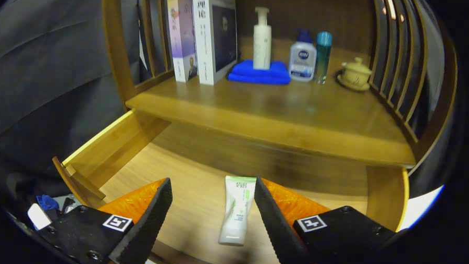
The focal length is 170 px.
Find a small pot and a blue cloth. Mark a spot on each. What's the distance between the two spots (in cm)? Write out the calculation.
Small pot: at (356, 75), depth ≈ 28.5 cm
Blue cloth: at (245, 74), depth ≈ 36.1 cm
Gap across the image ≈ 25.6 cm
Depth gap = 36.1 − 28.5 = 7.6 cm
Distance = √(gap across the image² + depth gap²) = √(25.6² + 7.6²) = 26.7 cm
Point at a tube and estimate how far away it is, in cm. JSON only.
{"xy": [240, 184], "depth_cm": 25.6}
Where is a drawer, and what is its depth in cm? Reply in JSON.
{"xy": [147, 150], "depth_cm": 35.3}
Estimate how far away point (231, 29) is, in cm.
37.2
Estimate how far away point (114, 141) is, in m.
0.28
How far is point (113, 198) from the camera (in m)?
0.23
